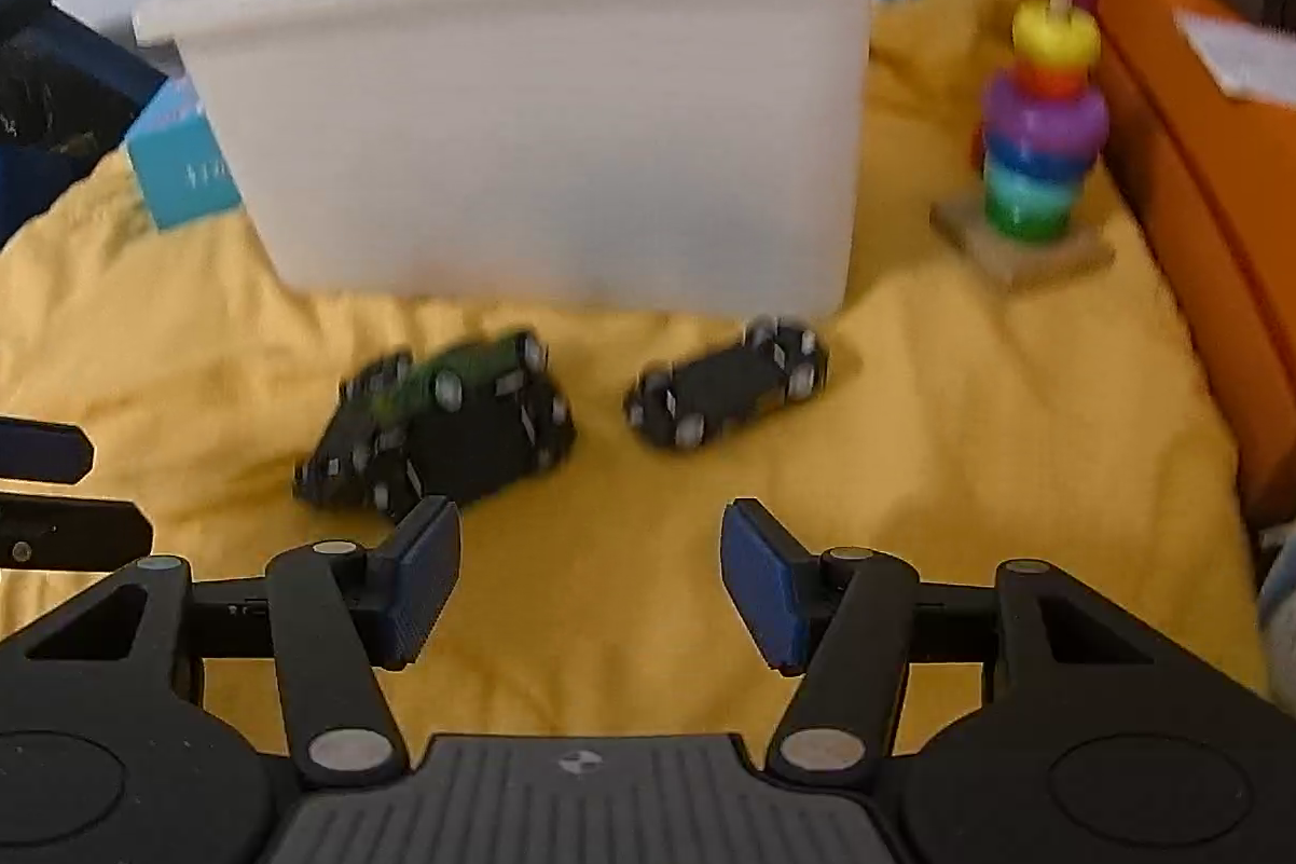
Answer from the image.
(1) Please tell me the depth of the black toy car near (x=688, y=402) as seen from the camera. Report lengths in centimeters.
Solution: 24.6
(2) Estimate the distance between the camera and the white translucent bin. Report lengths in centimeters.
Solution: 23.6
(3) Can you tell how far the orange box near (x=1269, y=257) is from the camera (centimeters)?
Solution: 19.2
